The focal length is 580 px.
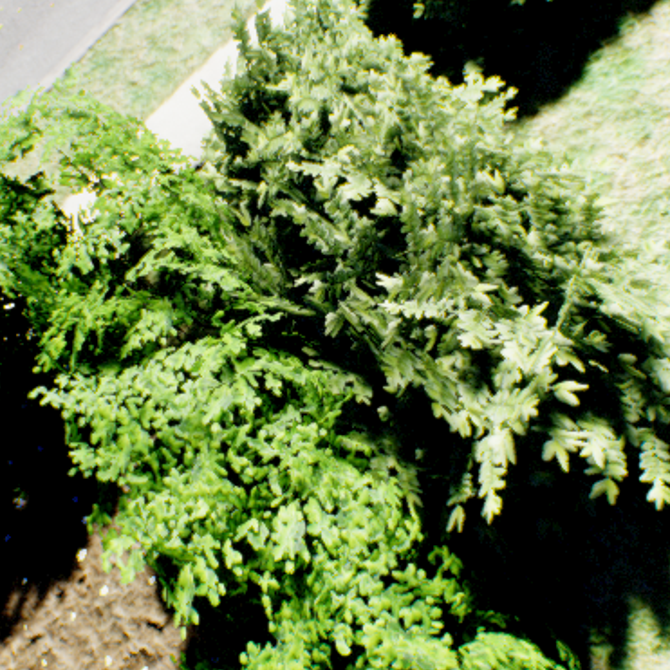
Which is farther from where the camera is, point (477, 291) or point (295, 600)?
point (477, 291)

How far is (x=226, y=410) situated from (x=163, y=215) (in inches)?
54.8

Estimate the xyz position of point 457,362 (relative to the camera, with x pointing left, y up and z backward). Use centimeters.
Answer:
(-64, -14, -312)

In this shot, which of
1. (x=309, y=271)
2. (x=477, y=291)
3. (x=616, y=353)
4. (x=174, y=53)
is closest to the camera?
(x=477, y=291)

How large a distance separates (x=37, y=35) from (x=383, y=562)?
9.00 meters

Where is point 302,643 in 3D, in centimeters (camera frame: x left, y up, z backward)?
(14, -122, -237)

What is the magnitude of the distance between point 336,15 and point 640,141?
2484 millimetres

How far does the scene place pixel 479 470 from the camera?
112 inches

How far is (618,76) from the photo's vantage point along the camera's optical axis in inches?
172

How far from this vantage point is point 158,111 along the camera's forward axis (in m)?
6.21

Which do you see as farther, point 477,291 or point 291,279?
point 291,279

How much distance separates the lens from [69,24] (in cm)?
775

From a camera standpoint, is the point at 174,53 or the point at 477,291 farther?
the point at 174,53

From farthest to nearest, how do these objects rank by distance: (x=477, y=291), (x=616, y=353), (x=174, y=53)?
(x=174, y=53) → (x=616, y=353) → (x=477, y=291)

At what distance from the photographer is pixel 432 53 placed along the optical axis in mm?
4648

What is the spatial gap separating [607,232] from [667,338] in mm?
814

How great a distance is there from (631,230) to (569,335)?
154cm

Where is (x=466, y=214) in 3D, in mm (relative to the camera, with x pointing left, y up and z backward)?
(-722, 678, -3226)

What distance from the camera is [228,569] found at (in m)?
2.70

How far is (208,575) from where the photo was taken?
251 cm

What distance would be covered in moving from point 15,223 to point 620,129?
14.8 feet

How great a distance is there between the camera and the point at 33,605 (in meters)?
4.93

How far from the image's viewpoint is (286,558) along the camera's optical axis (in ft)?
8.09
